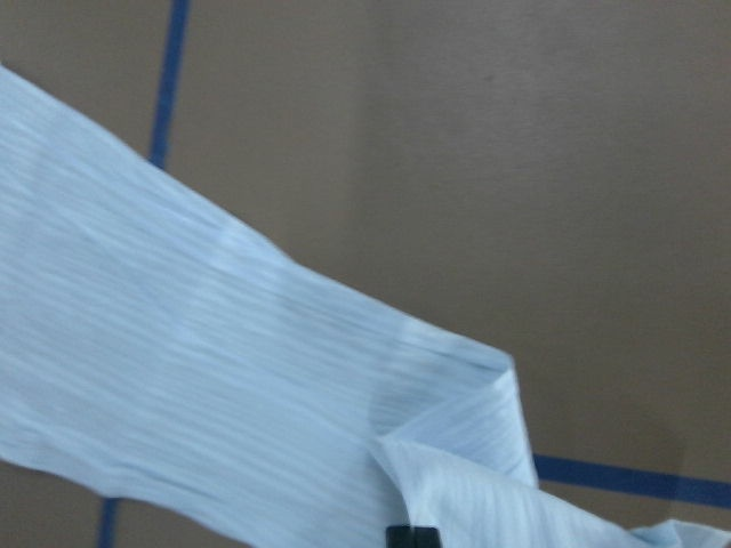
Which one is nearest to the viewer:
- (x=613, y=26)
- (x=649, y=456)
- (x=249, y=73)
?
(x=649, y=456)

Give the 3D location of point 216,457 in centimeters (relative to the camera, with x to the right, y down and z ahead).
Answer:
(-6.7, 8.3, 23.6)

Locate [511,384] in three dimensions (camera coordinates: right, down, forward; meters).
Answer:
(0.059, 0.046, 0.218)

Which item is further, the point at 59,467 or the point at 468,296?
the point at 59,467

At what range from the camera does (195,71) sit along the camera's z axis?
26.1cm

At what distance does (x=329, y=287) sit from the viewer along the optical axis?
0.238 metres

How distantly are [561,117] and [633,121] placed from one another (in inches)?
1.16

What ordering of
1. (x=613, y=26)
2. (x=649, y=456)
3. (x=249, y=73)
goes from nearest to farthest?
(x=649, y=456), (x=613, y=26), (x=249, y=73)

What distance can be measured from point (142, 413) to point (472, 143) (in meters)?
0.196

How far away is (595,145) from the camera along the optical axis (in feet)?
0.741

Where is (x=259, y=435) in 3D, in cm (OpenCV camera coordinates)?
(-4.8, 7.3, 23.4)

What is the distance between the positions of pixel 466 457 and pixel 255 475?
93mm

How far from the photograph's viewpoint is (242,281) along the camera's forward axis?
0.244 metres

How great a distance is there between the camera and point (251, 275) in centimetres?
24.3

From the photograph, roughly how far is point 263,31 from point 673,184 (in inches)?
7.84

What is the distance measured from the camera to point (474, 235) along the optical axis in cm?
23.0

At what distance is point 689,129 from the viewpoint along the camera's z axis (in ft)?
0.723

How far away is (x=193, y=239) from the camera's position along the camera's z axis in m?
0.251

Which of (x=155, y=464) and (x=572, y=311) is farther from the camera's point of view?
(x=155, y=464)

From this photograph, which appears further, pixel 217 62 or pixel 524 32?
pixel 217 62

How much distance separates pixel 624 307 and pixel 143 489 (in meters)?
0.226

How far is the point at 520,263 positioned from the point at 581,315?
33mm

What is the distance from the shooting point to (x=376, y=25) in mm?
248
